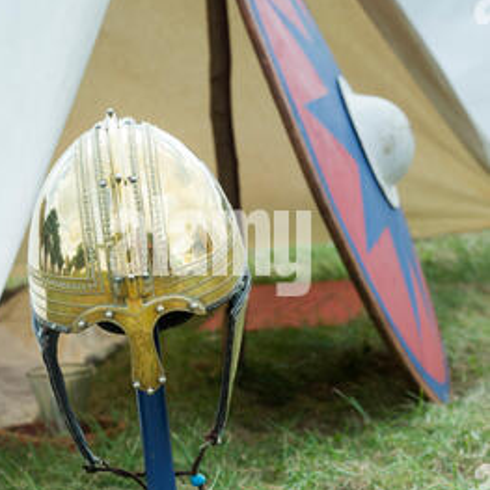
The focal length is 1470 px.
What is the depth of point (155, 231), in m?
1.458
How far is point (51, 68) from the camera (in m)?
1.817
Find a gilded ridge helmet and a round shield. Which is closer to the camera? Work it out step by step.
Gilded ridge helmet: pixel (133, 252), depth ≈ 145.1 cm
Round shield: pixel (334, 148), depth ≈ 216.3 cm
Comparison: 145.1 < 216.3
Answer: gilded ridge helmet
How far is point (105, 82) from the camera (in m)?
2.784
